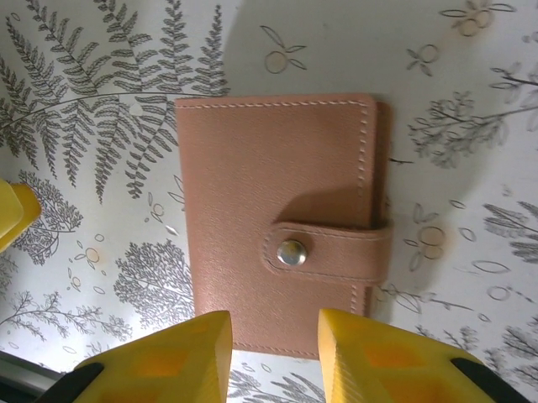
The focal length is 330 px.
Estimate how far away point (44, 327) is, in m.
0.22
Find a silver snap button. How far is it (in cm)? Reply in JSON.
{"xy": [290, 252], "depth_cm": 11.4}
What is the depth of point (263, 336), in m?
0.14
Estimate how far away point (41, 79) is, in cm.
15.9
